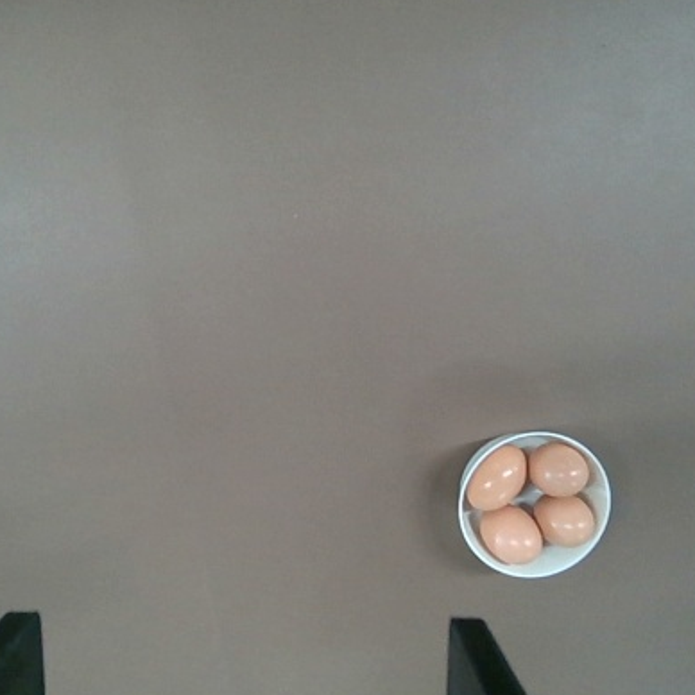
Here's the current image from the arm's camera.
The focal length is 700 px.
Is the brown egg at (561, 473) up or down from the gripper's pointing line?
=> down
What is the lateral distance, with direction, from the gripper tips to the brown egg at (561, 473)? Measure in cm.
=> 21.7 right
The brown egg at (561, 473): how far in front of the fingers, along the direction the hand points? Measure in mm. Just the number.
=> 360
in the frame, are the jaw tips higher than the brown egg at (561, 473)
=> no
